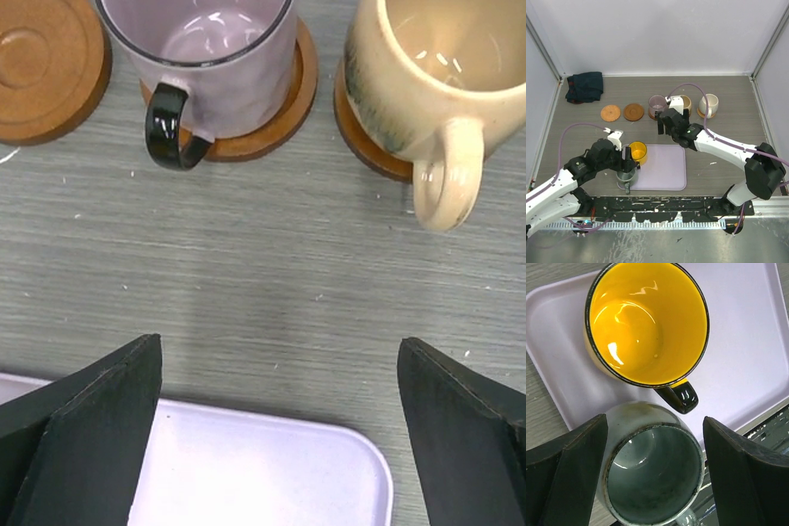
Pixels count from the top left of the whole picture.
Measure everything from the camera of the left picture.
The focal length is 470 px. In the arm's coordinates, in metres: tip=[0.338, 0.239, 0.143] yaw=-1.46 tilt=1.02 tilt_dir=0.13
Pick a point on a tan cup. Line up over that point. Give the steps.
Tan cup: pixel (458, 60)
Spot straight below the gripper: (287, 353)
Gap right in the image ~ 0.093 m
Gap up in the image ~ 0.154 m
Image right, in the arm's axes = (cos(yaw), sin(yaw)) = (cos(-1.46), sin(-1.46)) = (0.111, -0.994)
Image up, in the arm's axes = (-sin(yaw), cos(yaw)) = (0.994, 0.111)
Move = gap right * image right + gap up * image up = 0.093 * (0.111, -0.994) + 0.154 * (0.994, 0.111) = (0.163, -0.075) m
Goal = tip + move = (0.338, 0.239) + (0.163, -0.075) = (0.501, 0.164) m
Distance to move = sqrt(0.163**2 + (-0.075)**2) = 0.179 m
Lined up before the move (within 0.02 m)? 0.179 >= 0.02, so no
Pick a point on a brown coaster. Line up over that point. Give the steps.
Brown coaster: pixel (19, 62)
Spot straight below the gripper: (287, 353)
Gap right in the image ~ -0.168 m
Gap up in the image ~ 0.180 m
Image right, in the arm's axes = (cos(yaw), sin(yaw)) = (cos(-1.46), sin(-1.46)) = (0.111, -0.994)
Image up, in the arm's axes = (-sin(yaw), cos(yaw)) = (0.994, 0.111)
Move = gap right * image right + gap up * image up = -0.168 * (0.111, -0.994) + 0.180 * (0.994, 0.111) = (0.160, 0.187) m
Goal = tip + move = (0.338, 0.239) + (0.160, 0.187) = (0.498, 0.426) m
Distance to move = sqrt(0.160**2 + 0.187**2) = 0.246 m
Lined up before the move (within 0.02 m)? 0.246 >= 0.02, so no
